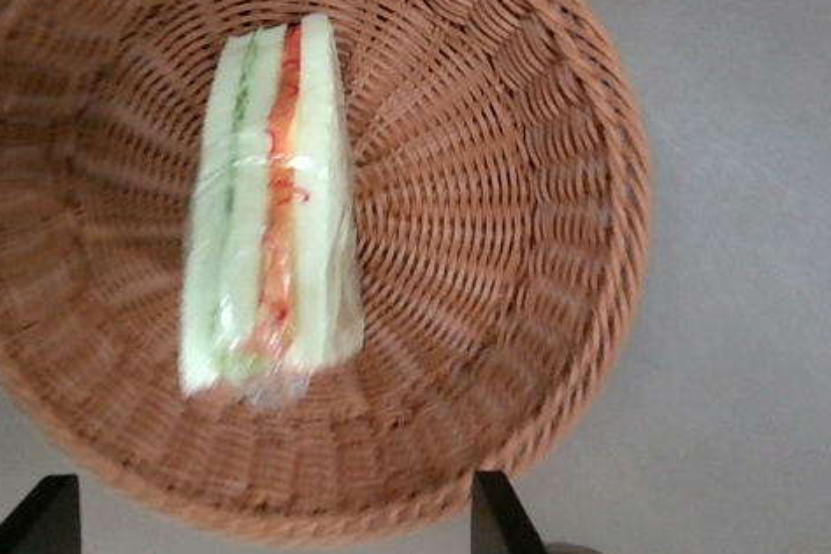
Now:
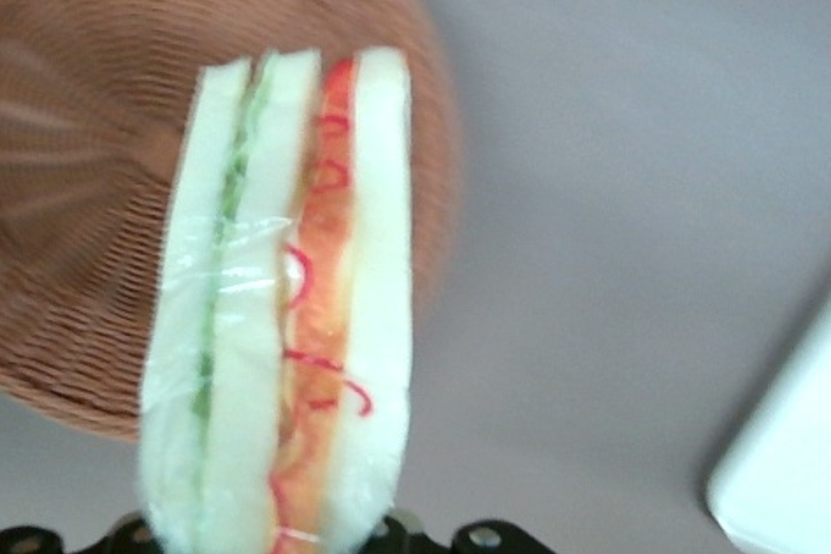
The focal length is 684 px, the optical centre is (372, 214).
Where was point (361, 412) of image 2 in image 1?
moved
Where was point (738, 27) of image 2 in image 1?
out of view
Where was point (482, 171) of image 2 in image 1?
hidden
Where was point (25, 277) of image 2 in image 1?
[86, 309]
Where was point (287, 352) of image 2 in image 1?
moved
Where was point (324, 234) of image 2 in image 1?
moved
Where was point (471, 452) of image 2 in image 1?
out of view
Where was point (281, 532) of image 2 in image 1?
moved
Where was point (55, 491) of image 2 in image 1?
hidden
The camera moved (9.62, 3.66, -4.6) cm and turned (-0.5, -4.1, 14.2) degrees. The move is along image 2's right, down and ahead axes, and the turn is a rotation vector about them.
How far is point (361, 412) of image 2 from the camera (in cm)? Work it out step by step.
In image 1: it moved, so can't triangulate
Estimated depth ≈ 11.2 cm
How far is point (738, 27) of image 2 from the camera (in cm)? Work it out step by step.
In image 1: out of view, so can't triangulate
Estimated depth ≈ 34.0 cm
